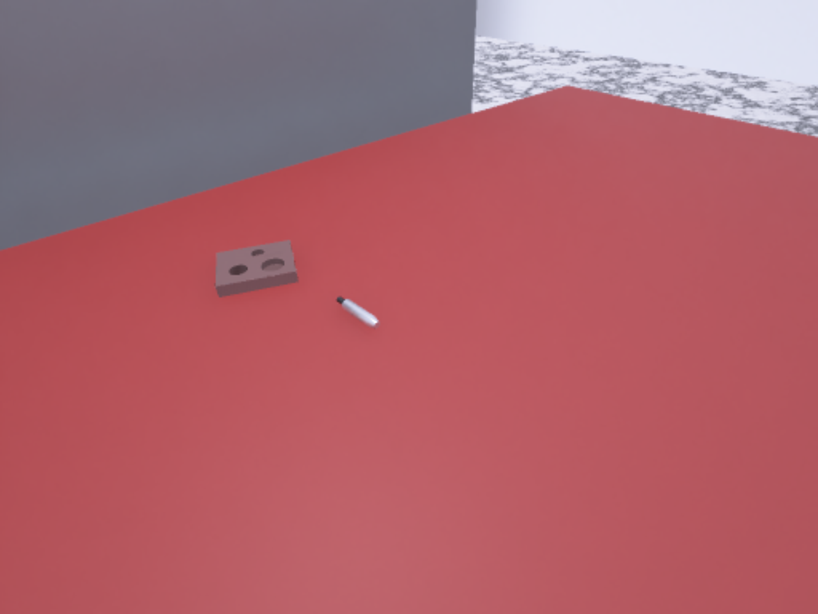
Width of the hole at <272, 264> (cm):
2.2
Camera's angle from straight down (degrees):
52
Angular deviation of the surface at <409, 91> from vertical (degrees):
0
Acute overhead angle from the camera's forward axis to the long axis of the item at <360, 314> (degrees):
42
